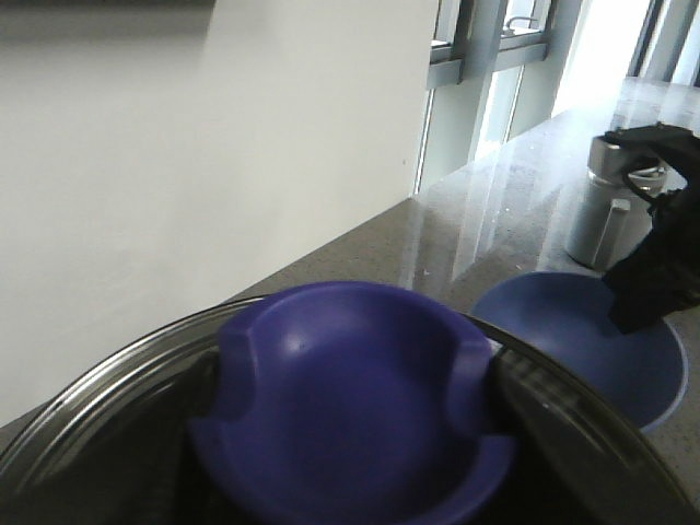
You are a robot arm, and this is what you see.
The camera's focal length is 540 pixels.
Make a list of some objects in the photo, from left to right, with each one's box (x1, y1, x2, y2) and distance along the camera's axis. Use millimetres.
1. blue bowl: [190, 282, 515, 525]; 106 mm
2. blue bowl: [472, 272, 688, 431]; 425 mm

